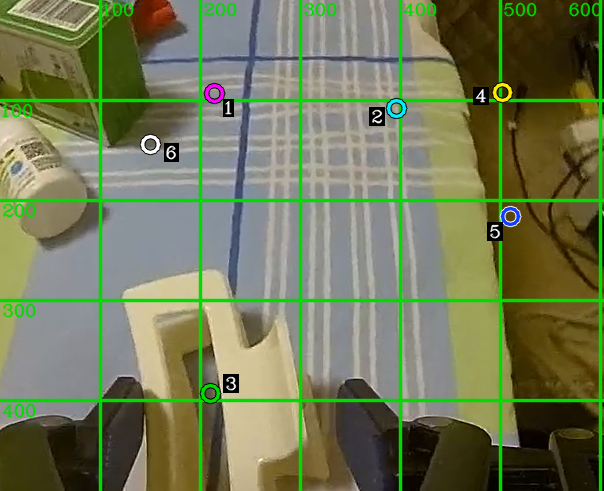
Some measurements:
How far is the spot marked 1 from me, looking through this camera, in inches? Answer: 10.8
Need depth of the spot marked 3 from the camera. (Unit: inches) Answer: 6.7
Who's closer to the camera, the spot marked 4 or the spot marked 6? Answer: spot marked 6
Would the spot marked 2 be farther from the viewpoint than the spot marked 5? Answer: No
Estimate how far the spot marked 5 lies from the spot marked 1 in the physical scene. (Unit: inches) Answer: 17.1
